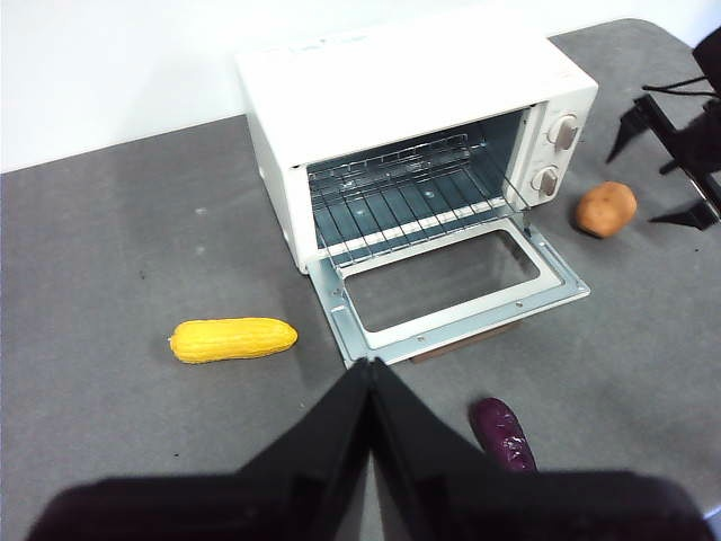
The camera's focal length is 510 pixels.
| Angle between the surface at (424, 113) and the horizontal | 1 degree |
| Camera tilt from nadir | 37 degrees |
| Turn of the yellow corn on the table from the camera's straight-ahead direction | 83 degrees |
